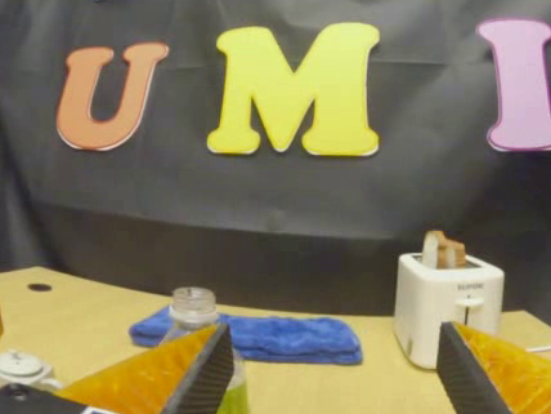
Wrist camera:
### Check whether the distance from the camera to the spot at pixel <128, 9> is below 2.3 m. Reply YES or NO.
YES

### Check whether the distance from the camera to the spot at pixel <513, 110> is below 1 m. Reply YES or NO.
YES

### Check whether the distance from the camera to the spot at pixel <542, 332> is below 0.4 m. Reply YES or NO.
NO

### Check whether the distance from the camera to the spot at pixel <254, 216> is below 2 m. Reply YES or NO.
YES

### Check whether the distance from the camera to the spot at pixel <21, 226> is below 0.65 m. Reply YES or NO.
NO

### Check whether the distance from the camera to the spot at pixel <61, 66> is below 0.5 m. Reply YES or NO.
NO

